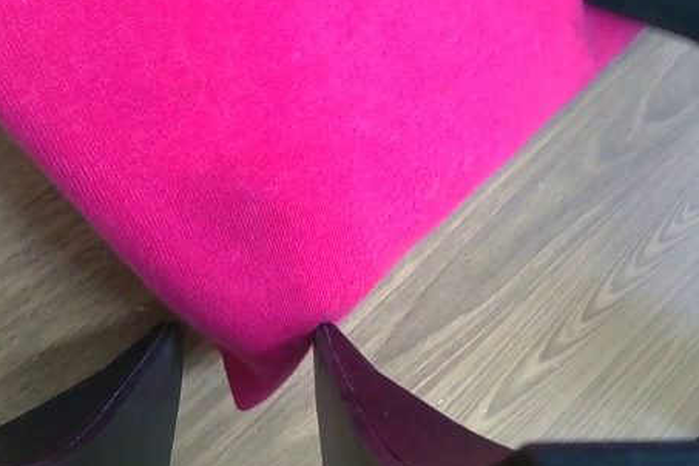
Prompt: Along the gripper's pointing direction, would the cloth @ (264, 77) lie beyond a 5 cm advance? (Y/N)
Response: N

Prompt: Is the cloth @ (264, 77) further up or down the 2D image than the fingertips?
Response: up

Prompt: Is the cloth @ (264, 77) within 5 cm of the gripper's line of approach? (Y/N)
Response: N

